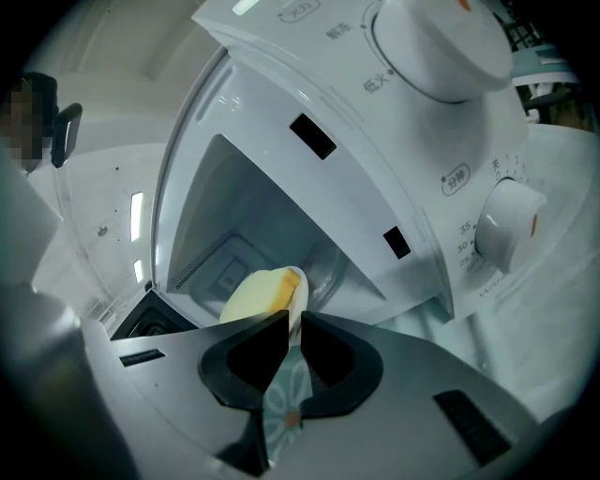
Operator: Between the surface at <249, 222> and the plate at <299, 298>, how far is it? Answer "absent" if you can't see it.
Robot: 12.2 in.
Operator: How far into the scene is the food, counting from the camera? Answer "absent" if you can't see it.
Robot: 6.1 in.
Operator: Which is nearer to us in this shot, the surface at <183, 290> or the surface at <370, 186>?
Robot: The surface at <370, 186>.
Operator: How far does the camera sit from the surface at <251, 212>?
Robot: 14.5 in.
